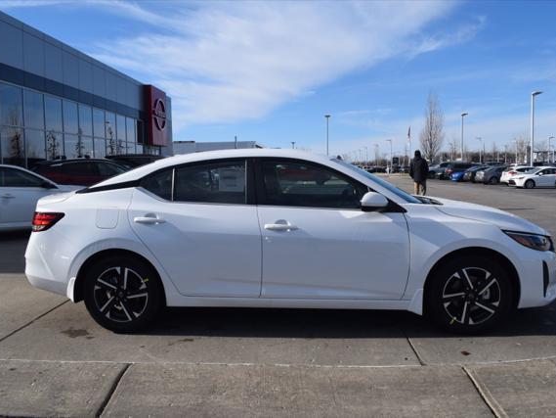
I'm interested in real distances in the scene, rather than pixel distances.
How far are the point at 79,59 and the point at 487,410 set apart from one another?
82.9ft

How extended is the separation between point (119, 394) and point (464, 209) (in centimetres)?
316

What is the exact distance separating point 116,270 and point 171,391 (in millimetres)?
1394

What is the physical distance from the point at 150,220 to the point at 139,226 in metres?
0.11

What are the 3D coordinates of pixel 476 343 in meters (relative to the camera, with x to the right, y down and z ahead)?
(1.65, 1.11, 4.12)

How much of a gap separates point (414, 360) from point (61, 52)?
2294cm

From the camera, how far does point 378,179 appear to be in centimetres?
457

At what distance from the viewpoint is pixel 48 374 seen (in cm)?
360

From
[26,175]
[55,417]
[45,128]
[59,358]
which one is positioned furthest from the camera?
[45,128]

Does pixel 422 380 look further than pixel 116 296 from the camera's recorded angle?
No

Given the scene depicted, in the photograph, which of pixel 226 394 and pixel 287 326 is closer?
pixel 226 394

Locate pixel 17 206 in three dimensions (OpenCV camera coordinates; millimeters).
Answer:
(-4864, -55, 9425)

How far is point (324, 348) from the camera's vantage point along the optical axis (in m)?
4.07

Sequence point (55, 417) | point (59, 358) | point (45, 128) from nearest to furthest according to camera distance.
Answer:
point (55, 417) → point (59, 358) → point (45, 128)

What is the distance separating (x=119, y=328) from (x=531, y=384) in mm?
3281

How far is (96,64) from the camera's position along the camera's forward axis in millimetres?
26190

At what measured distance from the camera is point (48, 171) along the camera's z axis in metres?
13.0

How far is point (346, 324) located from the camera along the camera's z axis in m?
4.65

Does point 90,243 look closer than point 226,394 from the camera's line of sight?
No

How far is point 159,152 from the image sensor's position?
3821 cm

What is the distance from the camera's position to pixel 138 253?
14.1 feet

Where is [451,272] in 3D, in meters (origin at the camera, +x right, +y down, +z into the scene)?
(1.46, 0.53, 4.15)

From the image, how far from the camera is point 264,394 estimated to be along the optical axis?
3.30 meters
